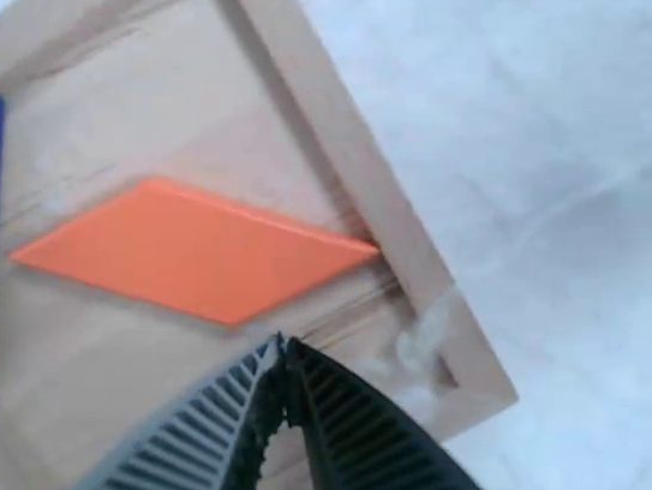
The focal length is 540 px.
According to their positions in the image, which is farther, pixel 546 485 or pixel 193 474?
pixel 546 485

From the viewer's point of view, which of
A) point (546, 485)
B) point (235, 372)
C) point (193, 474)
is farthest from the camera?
point (546, 485)

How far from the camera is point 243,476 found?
0.094 m

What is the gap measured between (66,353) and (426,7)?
0.123 metres

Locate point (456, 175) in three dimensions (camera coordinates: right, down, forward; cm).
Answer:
(3.1, -1.6, 13.0)

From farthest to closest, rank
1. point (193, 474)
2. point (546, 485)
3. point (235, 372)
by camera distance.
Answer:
1. point (546, 485)
2. point (235, 372)
3. point (193, 474)

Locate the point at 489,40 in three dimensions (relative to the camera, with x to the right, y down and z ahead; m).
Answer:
(0.037, -0.047, 0.127)

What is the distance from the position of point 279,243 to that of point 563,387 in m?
0.080

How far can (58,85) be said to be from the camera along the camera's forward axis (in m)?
0.128

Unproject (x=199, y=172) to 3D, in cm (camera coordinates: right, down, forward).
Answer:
(-3.1, -1.8, 13.1)

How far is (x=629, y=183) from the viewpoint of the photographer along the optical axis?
12.8cm

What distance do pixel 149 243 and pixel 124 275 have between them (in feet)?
0.035

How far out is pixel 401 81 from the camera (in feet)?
0.417

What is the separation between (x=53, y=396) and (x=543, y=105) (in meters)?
0.143

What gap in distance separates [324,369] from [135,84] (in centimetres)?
7.9

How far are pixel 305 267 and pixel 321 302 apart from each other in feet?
0.036

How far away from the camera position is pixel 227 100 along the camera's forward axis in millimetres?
128

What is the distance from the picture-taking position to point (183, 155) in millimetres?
131

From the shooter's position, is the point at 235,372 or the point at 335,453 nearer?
the point at 335,453

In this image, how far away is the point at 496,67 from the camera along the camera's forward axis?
127 millimetres

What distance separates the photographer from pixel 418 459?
9.0 cm

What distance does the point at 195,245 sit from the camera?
131 mm

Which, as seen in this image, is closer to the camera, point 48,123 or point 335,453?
point 335,453
